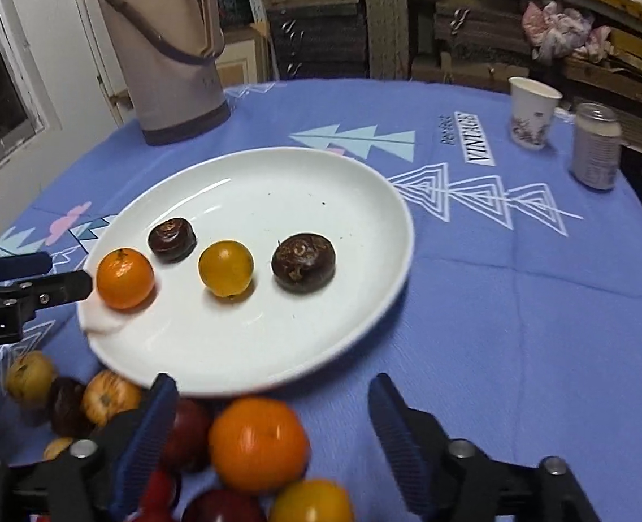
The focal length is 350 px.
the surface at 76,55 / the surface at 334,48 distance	1109 millimeters.
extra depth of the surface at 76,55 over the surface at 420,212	737 millimeters.
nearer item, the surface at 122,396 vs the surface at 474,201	The surface at 122,396.
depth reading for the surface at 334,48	1235 millimeters.
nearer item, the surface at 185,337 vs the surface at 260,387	The surface at 260,387.
